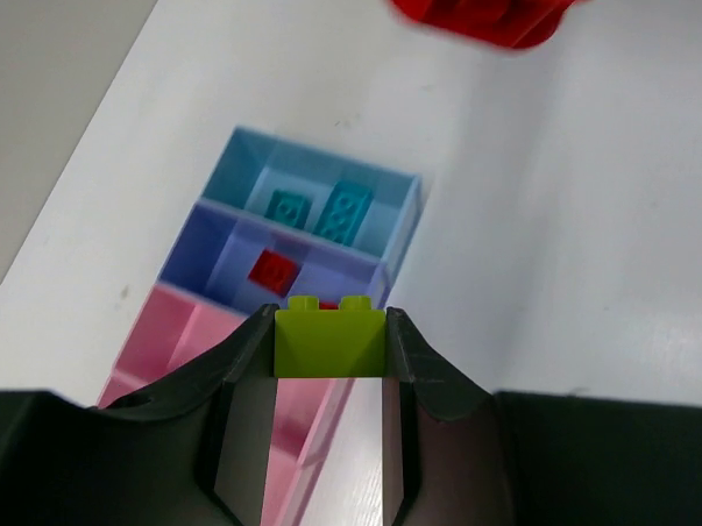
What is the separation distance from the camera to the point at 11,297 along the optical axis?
462mm

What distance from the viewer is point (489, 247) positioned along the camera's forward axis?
0.395 m

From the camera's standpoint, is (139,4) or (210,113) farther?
(139,4)

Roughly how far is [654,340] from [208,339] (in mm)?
367

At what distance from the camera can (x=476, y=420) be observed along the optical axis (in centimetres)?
4.1

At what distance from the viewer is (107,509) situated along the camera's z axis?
0.160 feet

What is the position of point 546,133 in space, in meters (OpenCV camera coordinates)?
(0.177, -0.118, 0.417)

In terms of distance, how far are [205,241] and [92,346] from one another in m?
0.157

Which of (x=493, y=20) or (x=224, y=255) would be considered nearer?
(x=493, y=20)

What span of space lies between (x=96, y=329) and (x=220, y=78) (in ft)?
0.965

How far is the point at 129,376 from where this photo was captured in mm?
337

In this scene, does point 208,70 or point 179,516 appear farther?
point 208,70

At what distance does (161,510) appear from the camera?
6.0 cm

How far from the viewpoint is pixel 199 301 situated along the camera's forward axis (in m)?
0.346

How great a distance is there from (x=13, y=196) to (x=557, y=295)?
527 millimetres

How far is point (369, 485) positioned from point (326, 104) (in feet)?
1.170

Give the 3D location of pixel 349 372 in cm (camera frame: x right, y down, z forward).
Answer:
(0.0, 3.1, 12.8)

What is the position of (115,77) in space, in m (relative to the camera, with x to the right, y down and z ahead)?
(-0.274, -0.217, 0.528)

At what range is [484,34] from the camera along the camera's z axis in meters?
0.129

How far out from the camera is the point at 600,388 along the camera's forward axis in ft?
1.140

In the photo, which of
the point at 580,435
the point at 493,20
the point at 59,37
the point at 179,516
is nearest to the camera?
the point at 580,435

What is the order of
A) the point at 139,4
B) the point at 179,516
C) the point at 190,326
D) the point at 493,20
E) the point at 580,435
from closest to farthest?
1. the point at 580,435
2. the point at 179,516
3. the point at 493,20
4. the point at 190,326
5. the point at 139,4

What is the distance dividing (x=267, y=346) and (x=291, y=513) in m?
0.254
